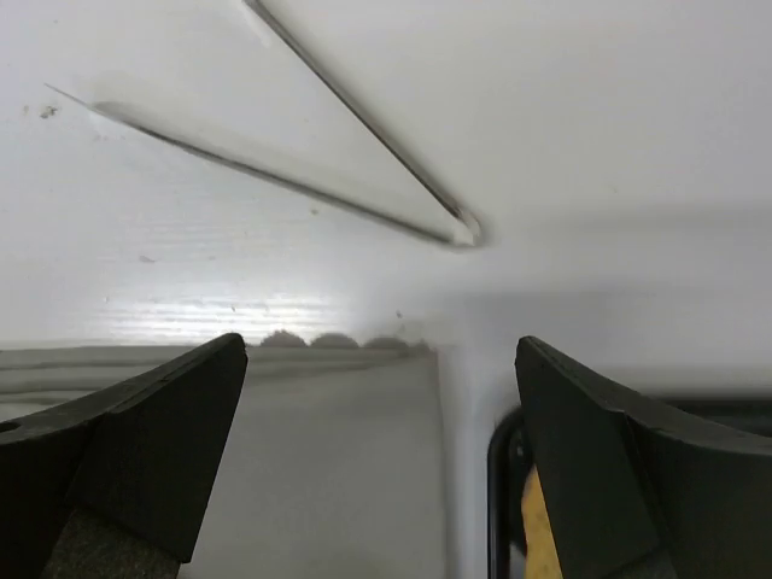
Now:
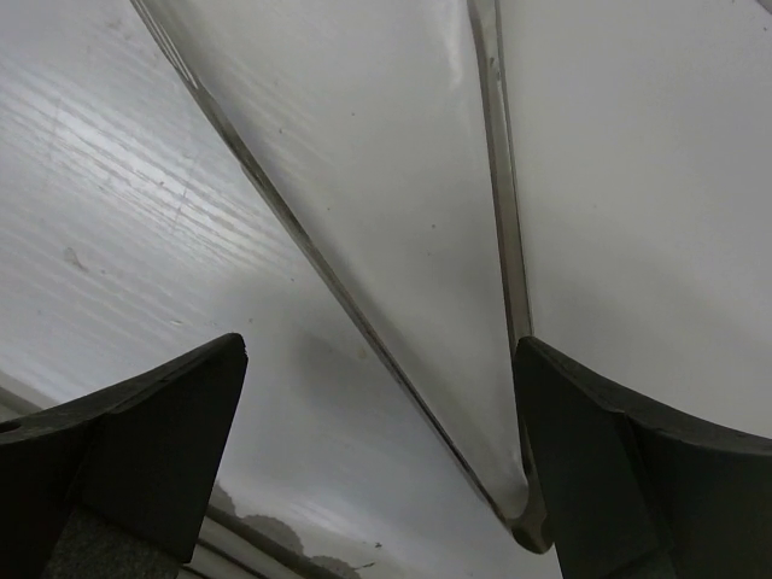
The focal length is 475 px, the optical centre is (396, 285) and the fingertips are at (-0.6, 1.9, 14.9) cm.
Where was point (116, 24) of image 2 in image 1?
[97, 137]
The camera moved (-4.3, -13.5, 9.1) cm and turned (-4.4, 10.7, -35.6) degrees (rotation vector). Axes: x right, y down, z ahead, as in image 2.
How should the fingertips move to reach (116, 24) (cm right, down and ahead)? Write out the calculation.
In image 1: (97, 137)
Lens distortion: small
Corrected for the turn = (97, 137) rotated by (4.4, -10.7, 35.6) degrees = (134, -128)
Disparity in y = -128 - 24 = -152 px
Pixels from centre = -128 - 285 = -413 px
Depth = (focal length * move down - pixels from centre * move ahead) / disparity = (475 * (-13.5) - (-413) * 9.1) / (-152) = (-6412.5 - (-3758.3)) / (-152) = -2654.2 / (-152) = 17.5 cm
Right of the camera ≈ -10.5 cm
Down from the camera ≈ -9.8 cm
Offset = (right, down, depth) - fingertips = (-10.5, -9.8, 17.5) - (-0.6, 1.9, 14.9) = (-9.9, -11.7, 2.6) cm
Between the fingers? no
